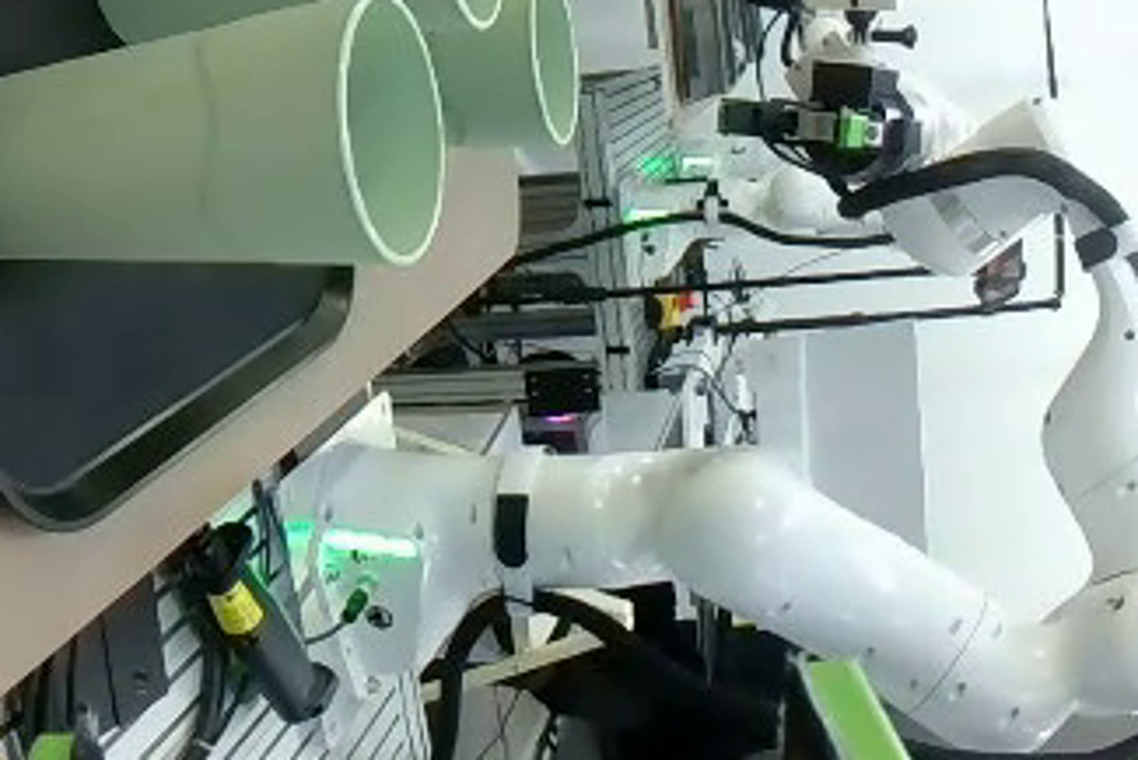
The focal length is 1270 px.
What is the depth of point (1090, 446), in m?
0.89
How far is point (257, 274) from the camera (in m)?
0.62
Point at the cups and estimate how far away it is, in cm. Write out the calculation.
Pixel: (197, 141)
Edges: (196, 29), (196, 260)
Apparent span = 260 - 29 = 231 px
True span ≈ 7.2 cm
Depth = focal length · true span / apparent span = 1270 · 7.2 / 231 = 39.6 cm
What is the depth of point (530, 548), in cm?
95.6
